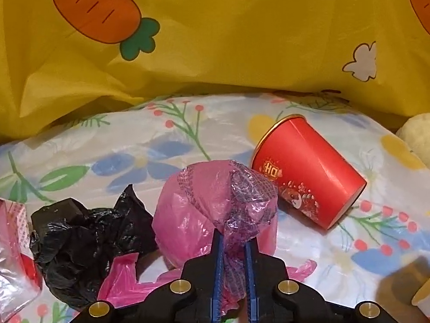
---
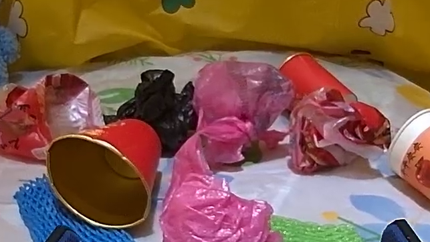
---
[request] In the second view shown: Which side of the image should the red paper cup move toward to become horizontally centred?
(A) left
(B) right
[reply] (B)
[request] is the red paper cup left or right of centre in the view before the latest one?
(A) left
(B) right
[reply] (B)
